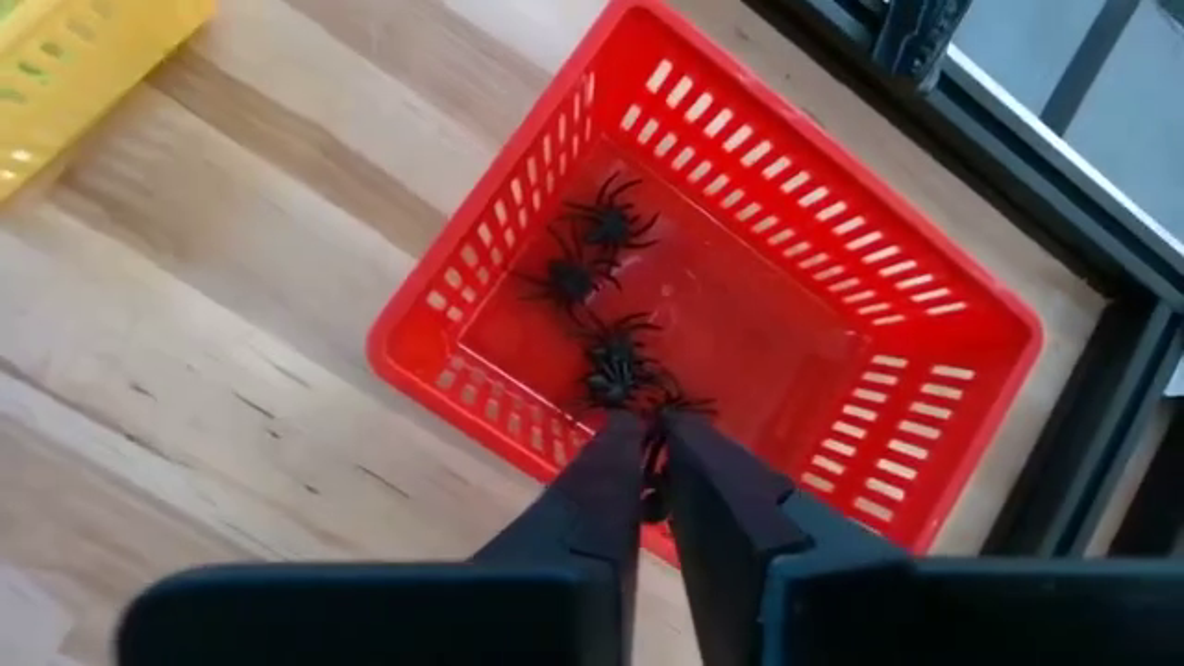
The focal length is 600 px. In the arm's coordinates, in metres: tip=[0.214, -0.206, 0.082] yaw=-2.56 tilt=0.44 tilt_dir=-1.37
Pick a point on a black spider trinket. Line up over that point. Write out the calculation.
Black spider trinket: at (628, 378)
Spot straight below the gripper: (588, 401)
Offset right in the picture ≈ 0.014 m
Offset up in the picture ≈ 0.008 m
Picture right, in the arm's axes = (cos(yaw), sin(yaw)) = (cos(-2.56), sin(-2.56)) = (-0.836, -0.549)
Picture up, in the arm's axes = (-sin(yaw), cos(yaw)) = (0.549, -0.836)
Move = offset right * picture right + offset up * picture up = 0.014 * (-0.836, -0.549) + 0.008 * (0.549, -0.836) = (-0.007, -0.014) m
Target = tip + move = (0.214, -0.206) + (-0.007, -0.014) = (0.207, -0.220) m
Length of the move = sqrt((-0.007)^2 + (-0.014)^2) = 0.016 m
Lined up to begin with (within 0.02 m)? 0.016 < 0.02, so yes
